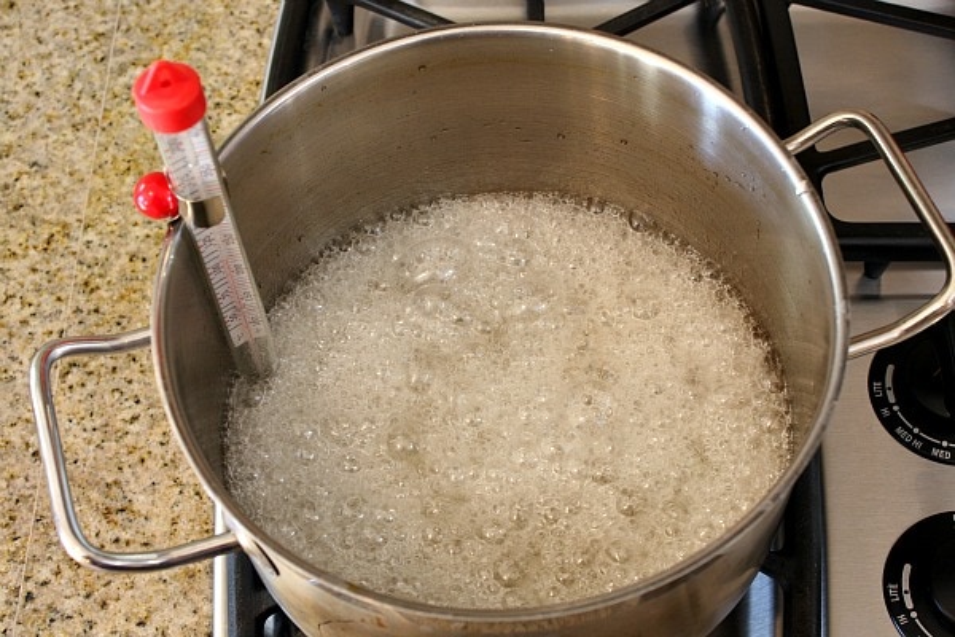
Roughly how long would you say the stove control knob located at 919,392 is (centimetres)?
Answer:
Approximately 5.2 cm
How far away from the viewer does the stove control knob located at 919,392 sit (centimetres)?
Answer:
Approximately 74.3 cm
How much is the width of the pot handle located at 59,465 (centimetres)?
Answer:
Approximately 9.1 cm
What width must the gripper clear to close on the red thermometer cap located at 169,97 (centimetres)?
Answer:
Approximately 2.7 cm
How wide does the pot rim located at 640,586 measure (centimetres)?
Answer:
Approximately 24.1 cm
